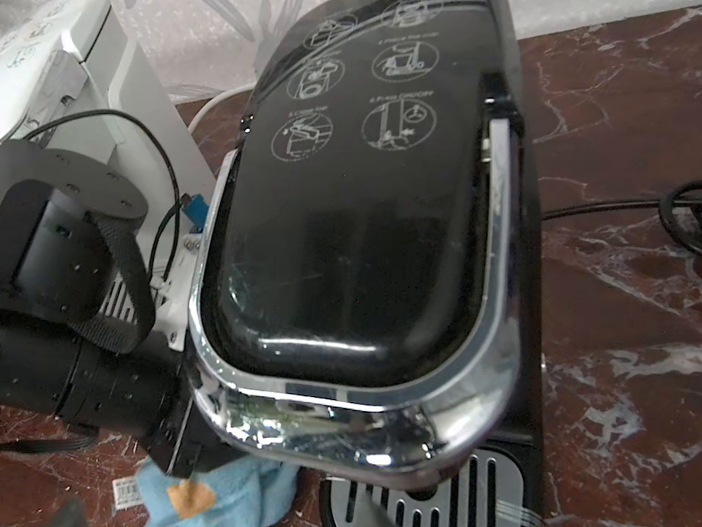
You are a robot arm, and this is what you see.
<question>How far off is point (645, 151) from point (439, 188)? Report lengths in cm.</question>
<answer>36.4</answer>
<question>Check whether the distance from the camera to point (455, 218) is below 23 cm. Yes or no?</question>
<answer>Yes</answer>
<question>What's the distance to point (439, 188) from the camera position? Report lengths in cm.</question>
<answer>15.7</answer>
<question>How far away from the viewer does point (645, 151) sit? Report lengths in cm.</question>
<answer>46.1</answer>
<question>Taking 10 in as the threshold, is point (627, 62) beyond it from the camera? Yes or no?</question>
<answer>Yes</answer>
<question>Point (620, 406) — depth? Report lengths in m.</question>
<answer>0.358</answer>
